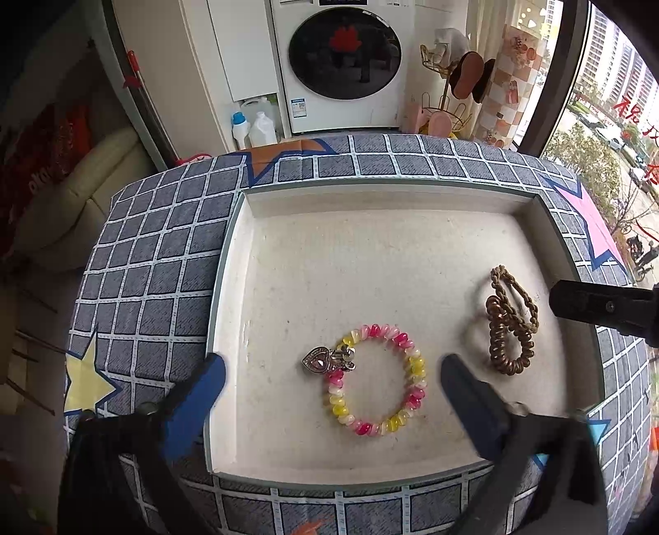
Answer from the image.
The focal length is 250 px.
Operator: Estimate the real-world distance between the silver heart charm @ <316, 359> and the surface at <291, 270>. Give it in centimetres.
Robot: Somewhere around 7.4 centimeters.
Operator: What's the depth of the silver heart charm @ <316, 359> in this frame? Give it in centimetres.
Robot: 15.6 centimeters, roughly.
Operator: Give the depth of the surface at <263, 368> relative to the camera. Give it in centimetres.
Robot: I'd estimate 16.2 centimeters.
Operator: So how far away from us is the surface at <291, 270> in this picture? Give it in centimetres.
Robot: The surface at <291, 270> sits about 19.6 centimeters away.
Operator: From the camera's viewpoint, is the surface at <428, 133> closer in than the surface at <429, 161>?
Robot: Nope.
